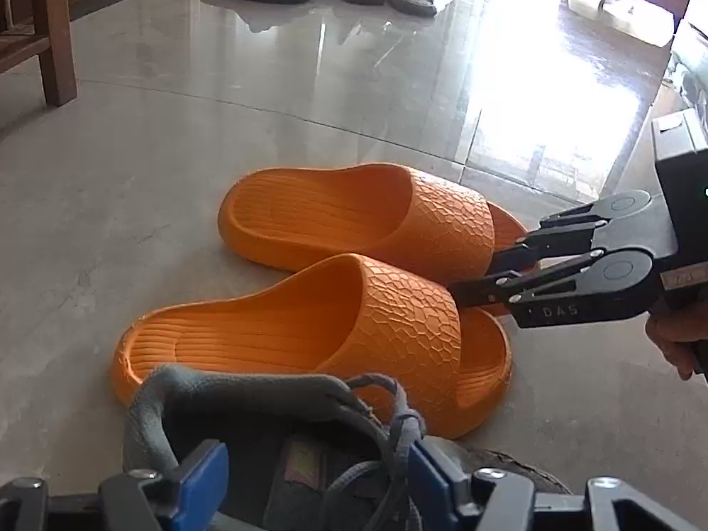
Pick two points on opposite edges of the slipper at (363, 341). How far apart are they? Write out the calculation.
Actual size ≈ 22.4 cm
Endpoints: (140, 318), (510, 357)
Apparent size = sqrt((510 - 140)^2 + (357 - 318)^2) = 372 px
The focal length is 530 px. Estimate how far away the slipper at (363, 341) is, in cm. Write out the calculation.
Depth = focal length * actual size / apparent size = 530 * 22.4 / 372 = 31.9 cm
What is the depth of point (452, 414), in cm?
27.7
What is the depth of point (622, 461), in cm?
29.8
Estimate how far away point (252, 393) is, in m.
0.23
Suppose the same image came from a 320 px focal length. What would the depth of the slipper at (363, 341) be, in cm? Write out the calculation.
Depth = focal length * actual size / apparent size = 320 * 22.4 / 372 = 19.3 cm
